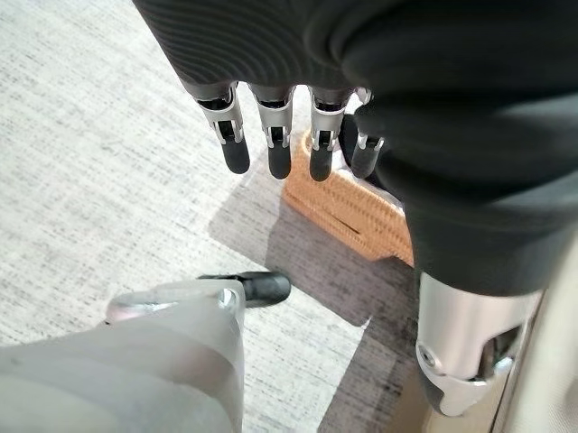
closest between the point at (321, 368) and the point at (154, 419): the point at (154, 419)
3D dist the point at (321, 368) to the point at (190, 22): 60.0 cm
camera range to the point at (134, 152): 57.6 cm
the point at (190, 22) depth from viewpoint: 6.8 cm
the point at (501, 63) distance from viewpoint: 4.2 cm
